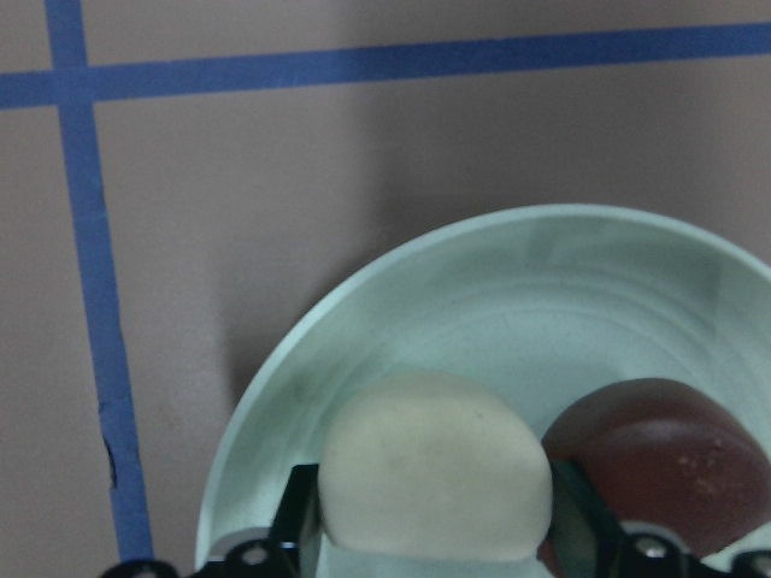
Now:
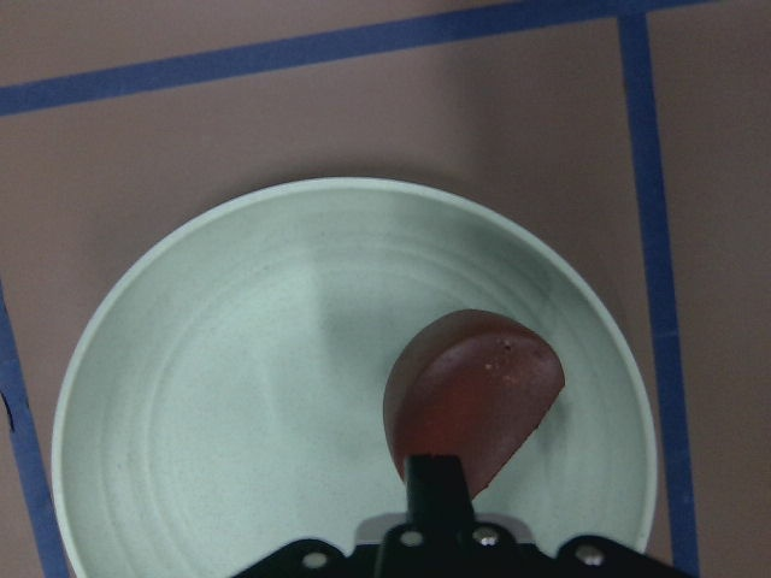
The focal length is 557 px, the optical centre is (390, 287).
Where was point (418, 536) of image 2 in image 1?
on the gripper
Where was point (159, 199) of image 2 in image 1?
[325, 213]
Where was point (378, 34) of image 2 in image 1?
[594, 43]
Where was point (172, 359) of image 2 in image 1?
[333, 405]
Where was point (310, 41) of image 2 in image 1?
[517, 44]
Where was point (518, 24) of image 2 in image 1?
[744, 47]
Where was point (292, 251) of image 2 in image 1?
[486, 283]
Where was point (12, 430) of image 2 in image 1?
[114, 485]
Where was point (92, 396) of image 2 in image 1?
[247, 451]
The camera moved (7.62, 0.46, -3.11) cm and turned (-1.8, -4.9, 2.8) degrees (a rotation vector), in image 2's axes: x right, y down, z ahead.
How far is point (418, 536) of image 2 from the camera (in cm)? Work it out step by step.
In image 1: it moves with the camera, so can't triangulate
Depth by eye ≈ 11.3 cm
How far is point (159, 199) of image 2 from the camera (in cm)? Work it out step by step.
In image 1: (325, 213)
Lens distortion: small
With the camera's turn undone = (325, 213) rotated by (1.8, 4.9, -2.8) degrees = (369, 198)
Shift in x = 369 − 159 = 210 px
Pixels from centre = 369 − 390 = -21 px
Depth = (focal length × move right − pixels from centre × move ahead) / shift = (557 × 7.62 − (-21) × (-3.11)) / 210 = (4244.34 − 65.31) / 210 = 4179.03 / 210 = 19.9 cm
